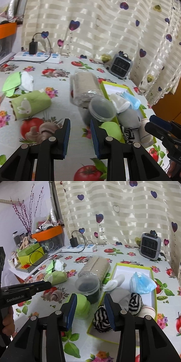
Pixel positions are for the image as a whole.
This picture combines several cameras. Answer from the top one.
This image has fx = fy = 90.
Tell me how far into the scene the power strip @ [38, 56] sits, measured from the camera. 38.6 cm
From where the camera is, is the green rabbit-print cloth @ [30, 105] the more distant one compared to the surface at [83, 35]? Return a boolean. false
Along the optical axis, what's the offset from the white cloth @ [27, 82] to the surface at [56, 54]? 22.8 cm
